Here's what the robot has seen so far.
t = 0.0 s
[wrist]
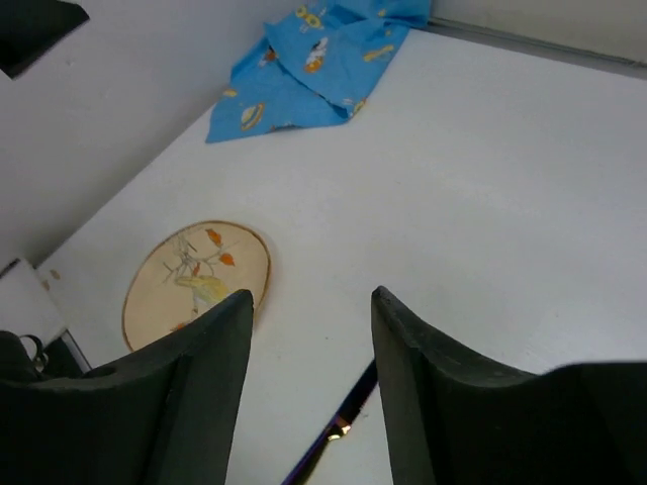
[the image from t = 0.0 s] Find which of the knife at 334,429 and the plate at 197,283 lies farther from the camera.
The plate

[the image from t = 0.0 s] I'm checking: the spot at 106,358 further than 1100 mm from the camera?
No

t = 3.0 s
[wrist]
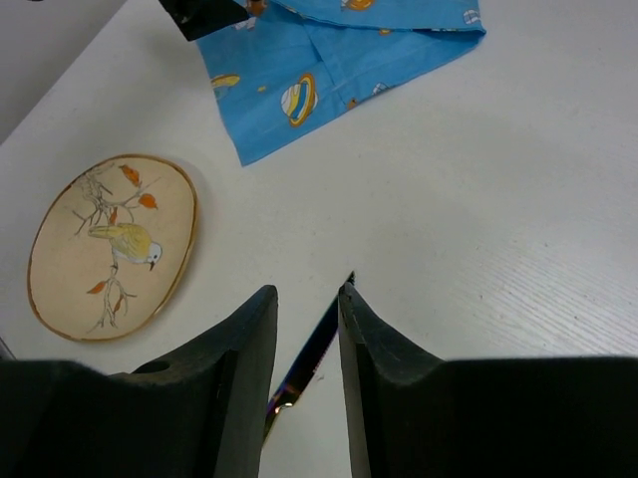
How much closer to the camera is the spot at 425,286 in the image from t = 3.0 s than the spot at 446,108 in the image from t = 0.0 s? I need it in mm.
234 mm

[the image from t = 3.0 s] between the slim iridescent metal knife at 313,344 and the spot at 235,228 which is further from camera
The spot at 235,228

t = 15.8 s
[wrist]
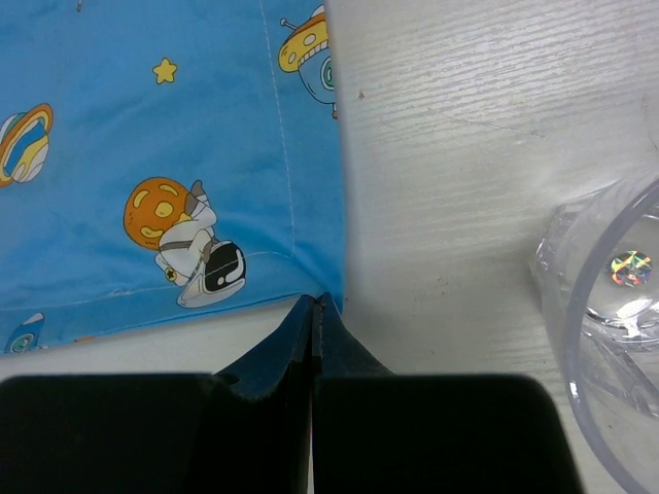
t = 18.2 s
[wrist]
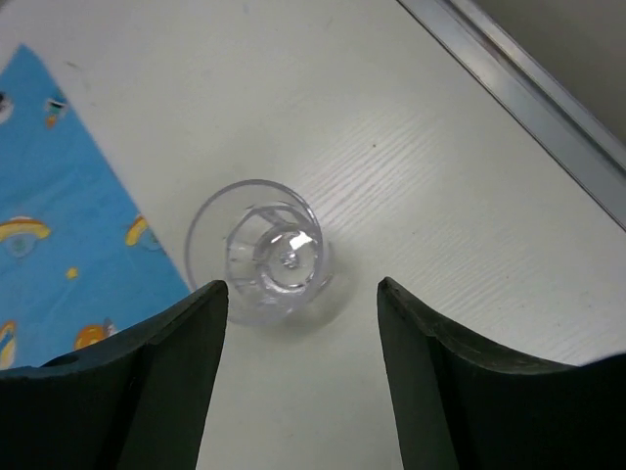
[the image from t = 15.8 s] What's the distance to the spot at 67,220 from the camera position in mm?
211 mm

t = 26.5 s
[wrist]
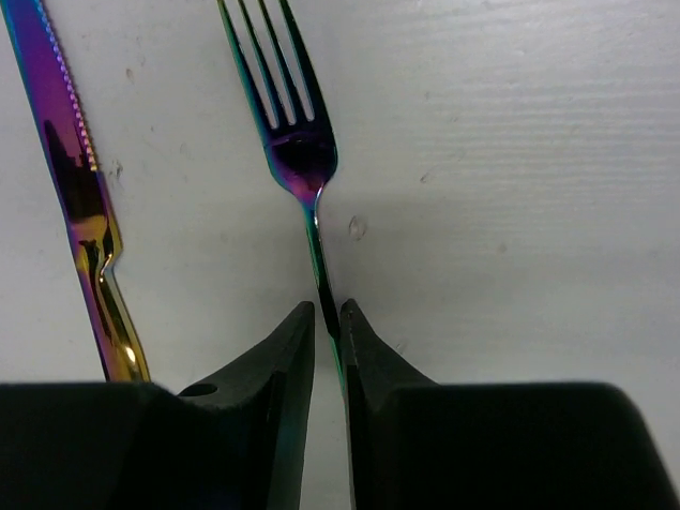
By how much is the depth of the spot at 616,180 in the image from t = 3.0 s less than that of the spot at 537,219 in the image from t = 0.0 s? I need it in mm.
130 mm

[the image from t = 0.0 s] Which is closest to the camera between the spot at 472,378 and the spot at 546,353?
The spot at 472,378

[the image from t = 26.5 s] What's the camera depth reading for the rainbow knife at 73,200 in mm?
156 mm

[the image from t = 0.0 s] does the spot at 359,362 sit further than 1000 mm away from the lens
No

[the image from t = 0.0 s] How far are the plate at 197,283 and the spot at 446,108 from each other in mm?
405 mm

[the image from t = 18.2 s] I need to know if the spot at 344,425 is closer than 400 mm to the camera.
Yes

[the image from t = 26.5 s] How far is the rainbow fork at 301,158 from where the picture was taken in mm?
138 mm

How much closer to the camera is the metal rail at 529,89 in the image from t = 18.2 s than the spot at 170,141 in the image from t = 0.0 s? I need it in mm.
429 mm

